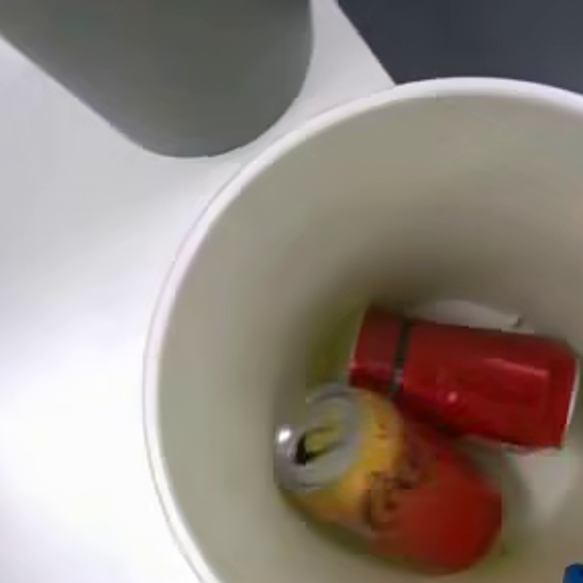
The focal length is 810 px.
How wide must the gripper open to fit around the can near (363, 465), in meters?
~0.062 meters
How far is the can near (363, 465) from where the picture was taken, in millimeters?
~370 millimeters
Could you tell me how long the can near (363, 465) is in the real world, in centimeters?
~12.3 centimeters
